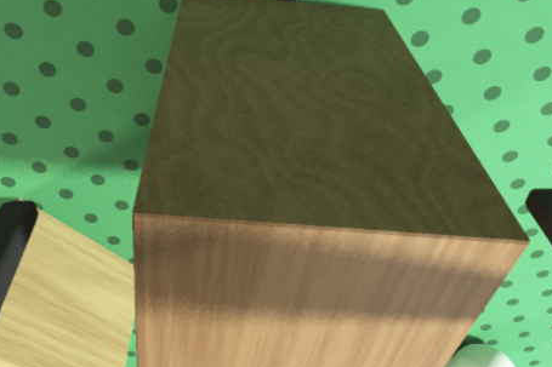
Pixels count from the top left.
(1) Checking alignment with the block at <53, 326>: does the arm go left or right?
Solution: left
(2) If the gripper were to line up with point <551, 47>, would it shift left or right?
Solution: right
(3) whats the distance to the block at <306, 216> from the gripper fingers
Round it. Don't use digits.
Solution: three centimetres
